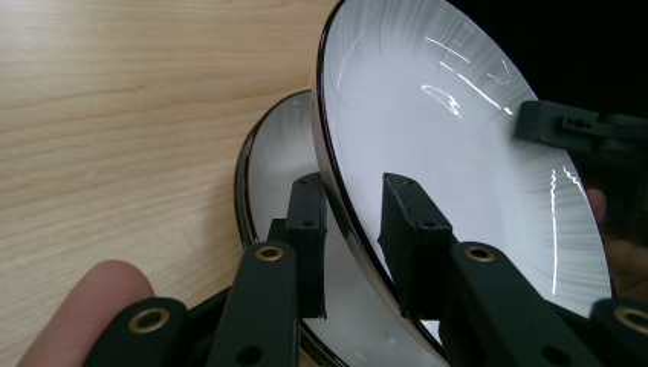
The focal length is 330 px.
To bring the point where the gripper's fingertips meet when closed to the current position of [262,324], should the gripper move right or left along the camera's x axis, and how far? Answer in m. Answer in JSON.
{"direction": "left", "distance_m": 0.019}

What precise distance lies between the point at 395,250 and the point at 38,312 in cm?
12.3

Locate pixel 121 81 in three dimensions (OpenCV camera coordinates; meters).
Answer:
(-0.112, -0.056, 0.182)

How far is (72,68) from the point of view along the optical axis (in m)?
0.17

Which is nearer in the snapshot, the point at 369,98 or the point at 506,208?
the point at 369,98

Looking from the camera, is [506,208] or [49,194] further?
[506,208]

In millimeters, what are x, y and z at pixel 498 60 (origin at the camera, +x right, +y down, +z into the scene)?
(108, -76, 203)

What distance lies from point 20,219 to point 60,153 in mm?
34

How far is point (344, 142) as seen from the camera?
13.8 cm

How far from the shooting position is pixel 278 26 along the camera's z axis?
11.74 inches

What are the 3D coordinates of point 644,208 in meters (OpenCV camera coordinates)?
(0.190, 0.015, 0.195)

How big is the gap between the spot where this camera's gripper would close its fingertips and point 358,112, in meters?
0.06

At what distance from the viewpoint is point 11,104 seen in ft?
0.48

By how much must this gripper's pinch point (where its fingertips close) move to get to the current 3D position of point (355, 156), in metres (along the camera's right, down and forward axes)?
(0.004, -0.019, 0.027)

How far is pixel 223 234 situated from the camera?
16.5cm

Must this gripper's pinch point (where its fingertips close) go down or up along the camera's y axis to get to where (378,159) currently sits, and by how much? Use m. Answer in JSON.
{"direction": "up", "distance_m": 0.018}

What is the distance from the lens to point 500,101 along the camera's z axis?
0.664ft

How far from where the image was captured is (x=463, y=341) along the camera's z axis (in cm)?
6.7

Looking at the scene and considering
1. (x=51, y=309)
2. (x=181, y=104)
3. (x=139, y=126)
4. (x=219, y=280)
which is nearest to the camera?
(x=51, y=309)

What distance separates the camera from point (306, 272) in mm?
78

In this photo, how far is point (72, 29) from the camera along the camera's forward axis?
0.18 metres

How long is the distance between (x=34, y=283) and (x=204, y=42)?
0.595 feet

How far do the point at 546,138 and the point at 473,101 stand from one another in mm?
46

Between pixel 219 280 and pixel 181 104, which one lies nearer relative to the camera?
pixel 219 280

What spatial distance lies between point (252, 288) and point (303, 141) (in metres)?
0.13

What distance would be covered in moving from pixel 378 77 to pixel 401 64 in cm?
2.0

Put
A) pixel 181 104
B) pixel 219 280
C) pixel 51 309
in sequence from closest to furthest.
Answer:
1. pixel 51 309
2. pixel 219 280
3. pixel 181 104
